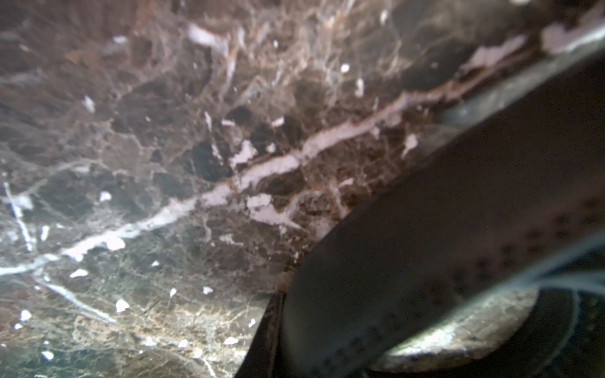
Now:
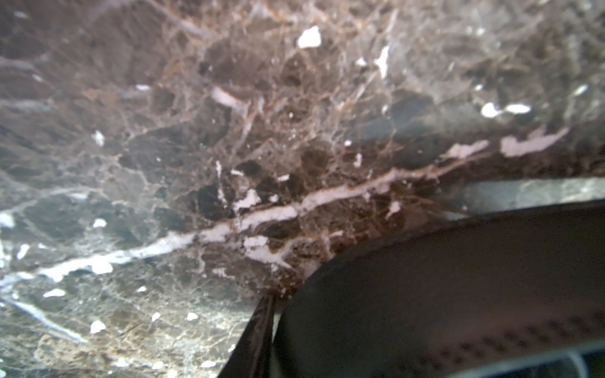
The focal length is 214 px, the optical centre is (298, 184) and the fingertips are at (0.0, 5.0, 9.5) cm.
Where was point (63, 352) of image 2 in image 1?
[97, 333]
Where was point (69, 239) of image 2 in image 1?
[82, 216]
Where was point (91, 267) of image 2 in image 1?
[105, 243]
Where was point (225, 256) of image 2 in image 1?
[230, 221]
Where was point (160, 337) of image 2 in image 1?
[180, 313]
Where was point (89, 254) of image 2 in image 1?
[102, 230]
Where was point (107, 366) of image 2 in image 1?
[138, 346]
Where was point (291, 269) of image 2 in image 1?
[301, 230]
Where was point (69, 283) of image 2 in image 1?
[89, 261]
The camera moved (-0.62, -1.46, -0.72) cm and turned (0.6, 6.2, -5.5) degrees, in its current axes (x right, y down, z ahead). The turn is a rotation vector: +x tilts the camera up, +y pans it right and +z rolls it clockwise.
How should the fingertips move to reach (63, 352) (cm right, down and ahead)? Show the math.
Match in image 1: (97, 333)
Lens distortion: small
With the camera's turn undone = (97, 333) rotated by (-0.6, -6.2, 5.5) degrees = (30, 331)
Shift in x = 30 - 63 = -33 px
Pixels from centre = 30 - 298 = -268 px
Depth = (focal length × move right - pixels from centre × move ahead) / shift = (214 × (-0.62) - (-268) × (-0.72)) / (-33) = (-132.68 - 192.96) / (-33) = -325.64 / (-33) = 9.9 cm
Right of the camera ≈ -10.9 cm
Down from the camera ≈ 7.3 cm
From the fingertips = (right, down, depth) - fingertips = (-10.9, 7.3, 9.9) - (0.0, 5.0, 9.5) = (-10.9, 2.3, 0.4) cm
Would the fingertips close on that exact spot? no
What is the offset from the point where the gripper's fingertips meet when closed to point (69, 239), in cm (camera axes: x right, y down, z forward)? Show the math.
Match in image 1: (82, 216)
Lens distortion: small
With the camera's turn undone = (82, 216) rotated by (-0.6, -6.2, 5.5) degrees = (26, 198)
Shift in x = 26 - 69 = -43 px
Pixels from centre = 26 - 298 = -272 px
Depth = (focal length × move right - pixels from centre × move ahead) / shift = (214 × (-0.62) - (-272) × (-0.72)) / (-43) = (-132.68 - 195.84) / (-43) = -328.52 / (-43) = 7.6 cm
Right of the camera = (x - centre x) × depth / focal length = (69 - 298) × 7.6 / 214 = -8.1 cm
Down from the camera = (y - centre y) × depth / focal length = (239 - 184) × 7.6 / 214 = 2.0 cm
From the fingertips = (right, down, depth) - fingertips = (-8.1, 2.0, 7.6) - (0.0, 5.0, 9.5) = (-8.1, -3.0, -1.9) cm
Would the fingertips close on that exact spot? no
